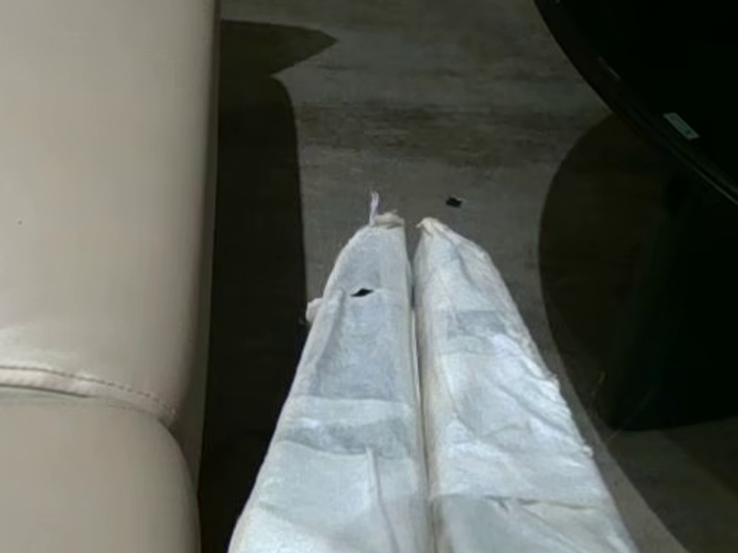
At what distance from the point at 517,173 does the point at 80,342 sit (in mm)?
914

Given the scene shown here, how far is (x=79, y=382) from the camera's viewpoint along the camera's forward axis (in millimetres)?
389

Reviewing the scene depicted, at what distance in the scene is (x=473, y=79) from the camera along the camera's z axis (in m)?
1.384

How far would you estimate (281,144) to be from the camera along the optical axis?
121.5 cm

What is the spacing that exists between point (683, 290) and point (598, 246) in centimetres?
37.3

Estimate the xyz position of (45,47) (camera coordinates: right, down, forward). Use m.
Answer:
(-0.186, -0.131, 0.534)

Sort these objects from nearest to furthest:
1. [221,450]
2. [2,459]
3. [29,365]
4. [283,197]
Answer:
1. [2,459]
2. [29,365]
3. [221,450]
4. [283,197]

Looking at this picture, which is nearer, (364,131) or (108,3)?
(108,3)

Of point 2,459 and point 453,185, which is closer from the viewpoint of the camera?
point 2,459

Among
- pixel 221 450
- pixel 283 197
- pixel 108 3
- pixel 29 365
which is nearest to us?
pixel 29 365

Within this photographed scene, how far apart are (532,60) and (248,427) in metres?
0.805

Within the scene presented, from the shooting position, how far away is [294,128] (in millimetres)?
1244

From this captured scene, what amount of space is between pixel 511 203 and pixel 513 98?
0.230 meters

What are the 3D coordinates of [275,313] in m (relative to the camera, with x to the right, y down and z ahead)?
(-0.102, 0.041, 1.006)

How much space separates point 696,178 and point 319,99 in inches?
31.75

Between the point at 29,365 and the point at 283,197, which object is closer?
the point at 29,365

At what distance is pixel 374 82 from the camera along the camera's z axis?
1.346 meters

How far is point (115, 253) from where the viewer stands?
439mm

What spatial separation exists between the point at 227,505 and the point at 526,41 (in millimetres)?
933

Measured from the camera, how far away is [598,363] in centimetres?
102.8

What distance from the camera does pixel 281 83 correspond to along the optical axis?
131.6 centimetres

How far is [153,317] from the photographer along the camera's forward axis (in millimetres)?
423

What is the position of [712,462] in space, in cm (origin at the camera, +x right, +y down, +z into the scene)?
(34.1, 18.7, 95.4)
